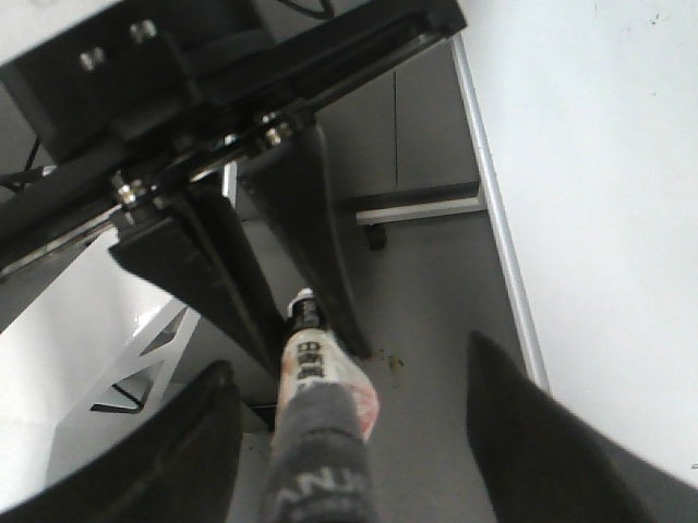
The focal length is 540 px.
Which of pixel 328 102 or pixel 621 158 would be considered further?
pixel 621 158

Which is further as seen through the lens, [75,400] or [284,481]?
[75,400]

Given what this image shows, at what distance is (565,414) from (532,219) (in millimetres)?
399

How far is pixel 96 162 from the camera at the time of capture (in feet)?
0.46

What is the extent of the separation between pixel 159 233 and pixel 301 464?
8.1 cm

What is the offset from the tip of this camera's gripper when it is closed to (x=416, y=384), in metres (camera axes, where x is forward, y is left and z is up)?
(0.965, -0.138, -0.240)

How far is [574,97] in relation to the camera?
435 mm

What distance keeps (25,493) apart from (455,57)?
57.9cm

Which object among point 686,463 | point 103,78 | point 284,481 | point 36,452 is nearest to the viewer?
point 284,481

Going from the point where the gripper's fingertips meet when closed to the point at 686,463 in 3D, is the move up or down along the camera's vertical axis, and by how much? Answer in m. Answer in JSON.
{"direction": "down", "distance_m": 0.094}

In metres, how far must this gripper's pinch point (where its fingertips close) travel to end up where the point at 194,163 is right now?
0.08

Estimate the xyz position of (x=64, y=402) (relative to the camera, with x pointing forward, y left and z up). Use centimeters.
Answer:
(44.8, 23.2, -12.7)

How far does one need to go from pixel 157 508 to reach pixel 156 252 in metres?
0.08

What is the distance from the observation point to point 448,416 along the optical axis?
3.403 ft

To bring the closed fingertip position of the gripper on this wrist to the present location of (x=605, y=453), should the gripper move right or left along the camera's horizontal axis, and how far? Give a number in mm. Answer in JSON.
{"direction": "right", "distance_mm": 33}

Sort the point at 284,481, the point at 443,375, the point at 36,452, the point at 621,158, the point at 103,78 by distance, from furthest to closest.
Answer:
the point at 443,375 > the point at 36,452 > the point at 621,158 > the point at 103,78 > the point at 284,481

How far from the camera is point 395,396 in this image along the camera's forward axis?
3.550 feet

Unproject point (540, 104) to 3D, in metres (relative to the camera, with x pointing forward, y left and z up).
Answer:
(0.470, -0.169, 0.126)

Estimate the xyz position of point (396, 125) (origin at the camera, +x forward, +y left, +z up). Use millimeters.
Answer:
(1020, -96, 234)

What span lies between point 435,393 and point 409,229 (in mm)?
377

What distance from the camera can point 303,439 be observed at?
0.09 meters

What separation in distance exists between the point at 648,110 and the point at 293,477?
0.38 metres

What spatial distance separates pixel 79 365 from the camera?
44.7 centimetres

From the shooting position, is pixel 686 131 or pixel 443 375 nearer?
pixel 686 131

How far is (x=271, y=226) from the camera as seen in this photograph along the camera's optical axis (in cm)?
15.2

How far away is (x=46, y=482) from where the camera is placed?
0.43m

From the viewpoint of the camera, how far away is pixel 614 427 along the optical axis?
0.36 metres
